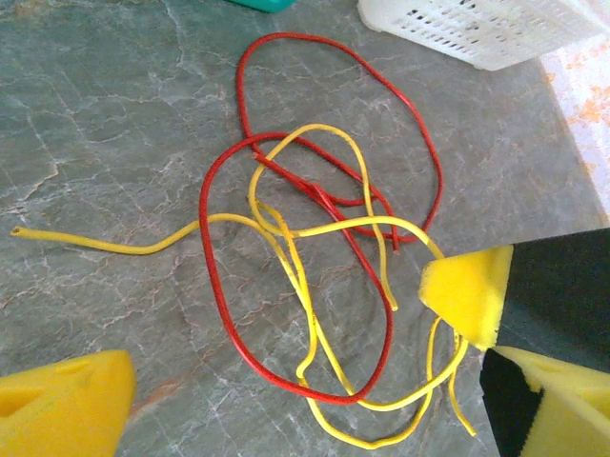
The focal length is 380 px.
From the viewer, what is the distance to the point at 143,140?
167mm

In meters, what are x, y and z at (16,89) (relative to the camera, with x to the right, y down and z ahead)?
(-0.111, -0.055, 0.145)

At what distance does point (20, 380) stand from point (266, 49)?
0.686 ft

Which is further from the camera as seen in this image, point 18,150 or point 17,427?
point 18,150

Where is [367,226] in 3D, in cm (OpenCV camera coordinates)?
(4.0, -0.2, 22.6)

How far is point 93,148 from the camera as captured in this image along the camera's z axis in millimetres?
154

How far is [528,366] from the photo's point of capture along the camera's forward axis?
7.8 cm

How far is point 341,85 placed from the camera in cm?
25.6

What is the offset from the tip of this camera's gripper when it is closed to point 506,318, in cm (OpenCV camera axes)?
(6.2, -0.7, 2.0)

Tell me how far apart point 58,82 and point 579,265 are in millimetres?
199

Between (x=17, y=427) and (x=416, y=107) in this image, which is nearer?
(x=17, y=427)

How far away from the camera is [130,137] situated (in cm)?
16.4

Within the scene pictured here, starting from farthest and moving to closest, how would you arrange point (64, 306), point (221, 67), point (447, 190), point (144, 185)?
point (447, 190) → point (221, 67) → point (144, 185) → point (64, 306)

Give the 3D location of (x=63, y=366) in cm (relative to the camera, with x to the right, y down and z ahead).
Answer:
(-5.3, 3.0, 8.2)

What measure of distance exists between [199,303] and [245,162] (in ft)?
0.248

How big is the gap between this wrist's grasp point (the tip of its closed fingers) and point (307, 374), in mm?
90

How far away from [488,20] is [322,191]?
20.3 cm

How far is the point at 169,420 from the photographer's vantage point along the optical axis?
14.0 centimetres

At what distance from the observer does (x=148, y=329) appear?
145 mm

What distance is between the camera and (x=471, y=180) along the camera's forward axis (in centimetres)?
31.3

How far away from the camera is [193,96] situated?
0.188 meters

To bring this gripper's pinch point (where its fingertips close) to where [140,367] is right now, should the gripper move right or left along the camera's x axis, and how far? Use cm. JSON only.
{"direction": "left", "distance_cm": 6.1}

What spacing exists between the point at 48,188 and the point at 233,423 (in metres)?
0.117

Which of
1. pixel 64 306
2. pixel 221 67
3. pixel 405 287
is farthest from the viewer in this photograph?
pixel 405 287

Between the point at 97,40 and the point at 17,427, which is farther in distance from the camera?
the point at 97,40

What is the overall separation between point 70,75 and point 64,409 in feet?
0.467

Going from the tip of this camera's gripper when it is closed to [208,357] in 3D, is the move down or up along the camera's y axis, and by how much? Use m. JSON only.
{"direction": "down", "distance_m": 0.018}
